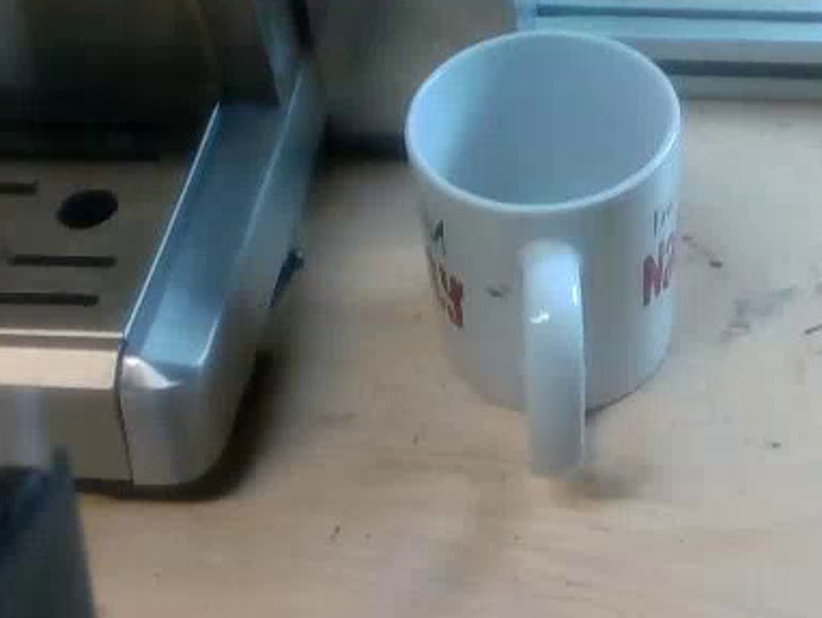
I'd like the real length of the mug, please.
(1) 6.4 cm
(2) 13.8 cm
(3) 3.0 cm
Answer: 2
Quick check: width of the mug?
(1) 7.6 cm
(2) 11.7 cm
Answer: 1
